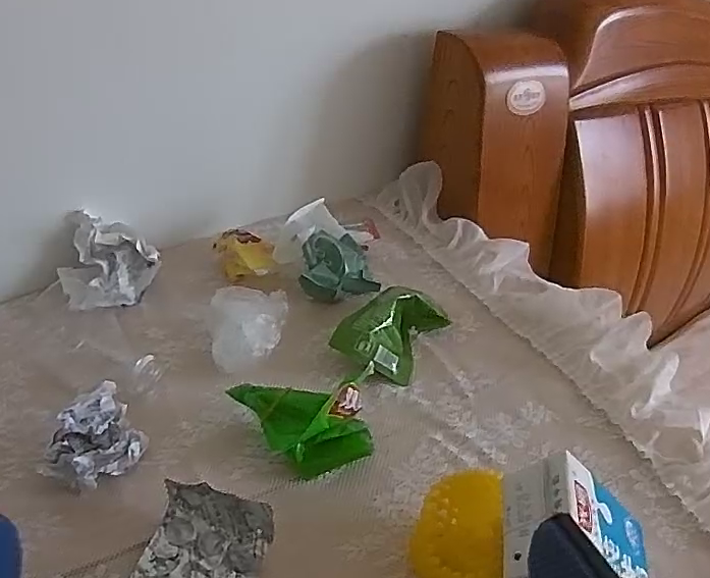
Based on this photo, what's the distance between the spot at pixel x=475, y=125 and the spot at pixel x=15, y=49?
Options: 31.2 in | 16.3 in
16.3 in
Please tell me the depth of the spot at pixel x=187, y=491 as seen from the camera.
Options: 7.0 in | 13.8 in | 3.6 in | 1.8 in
13.8 in
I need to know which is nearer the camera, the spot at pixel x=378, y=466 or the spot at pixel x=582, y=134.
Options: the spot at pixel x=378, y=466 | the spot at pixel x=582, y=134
the spot at pixel x=378, y=466
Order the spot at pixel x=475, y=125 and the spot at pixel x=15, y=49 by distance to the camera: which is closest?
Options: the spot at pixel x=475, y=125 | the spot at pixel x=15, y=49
the spot at pixel x=15, y=49
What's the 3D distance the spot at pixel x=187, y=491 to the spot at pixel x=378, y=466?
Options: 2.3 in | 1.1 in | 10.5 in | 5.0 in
5.0 in
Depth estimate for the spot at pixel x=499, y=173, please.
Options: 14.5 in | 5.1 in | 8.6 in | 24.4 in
24.4 in
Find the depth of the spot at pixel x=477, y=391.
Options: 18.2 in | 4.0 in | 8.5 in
18.2 in
